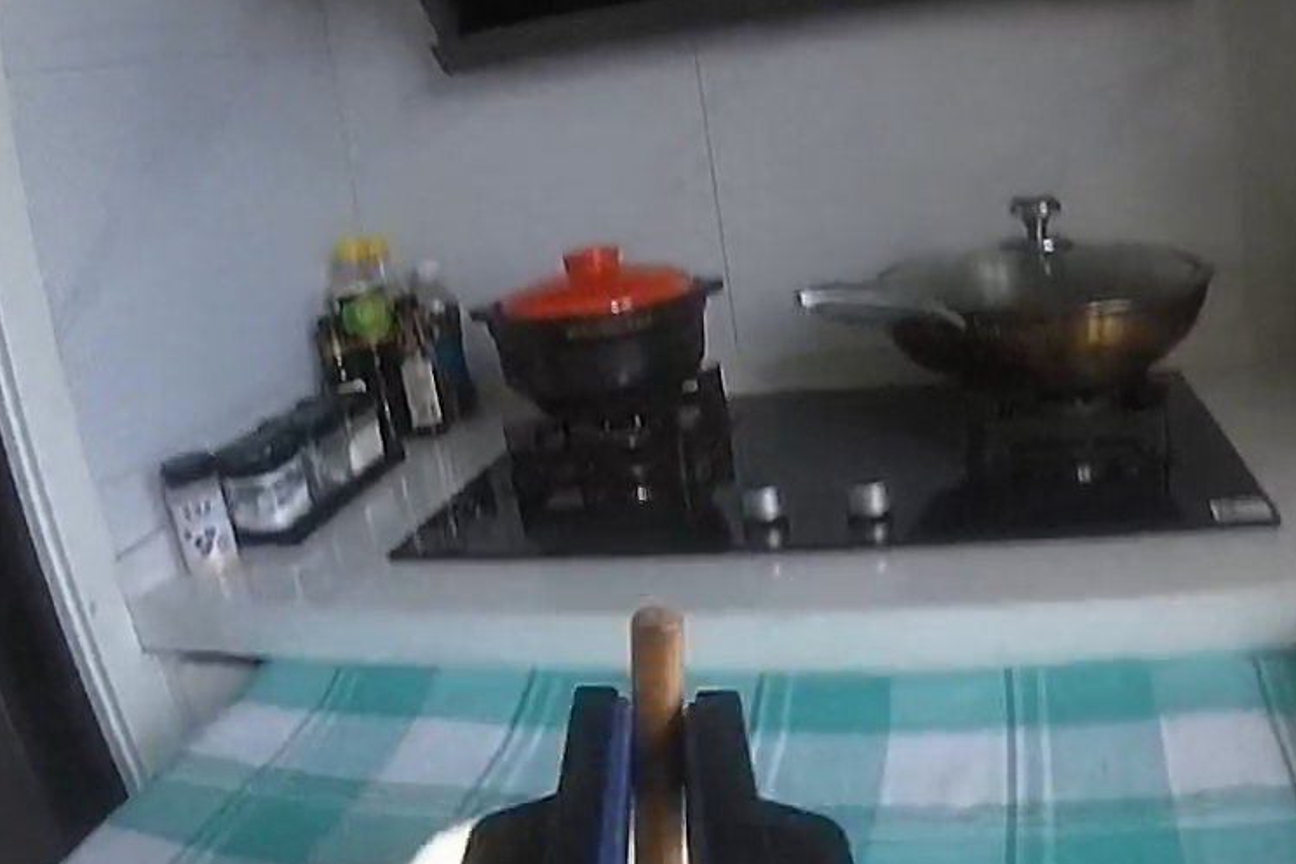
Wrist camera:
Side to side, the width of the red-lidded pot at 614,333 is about twenty-one centimetres.
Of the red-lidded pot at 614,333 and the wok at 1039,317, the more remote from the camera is the red-lidded pot.
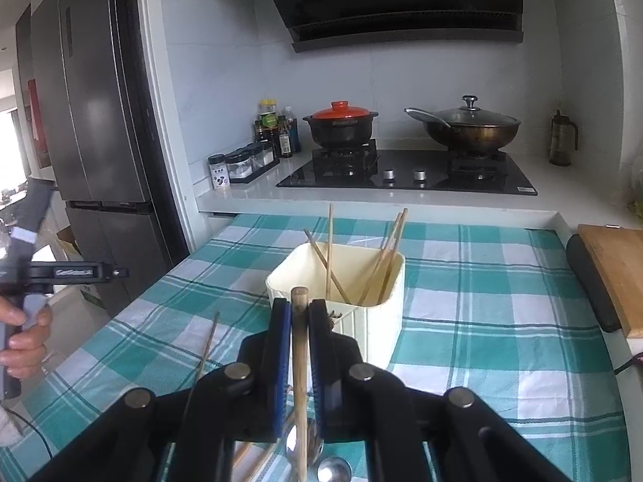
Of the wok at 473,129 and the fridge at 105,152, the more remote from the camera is the fridge.
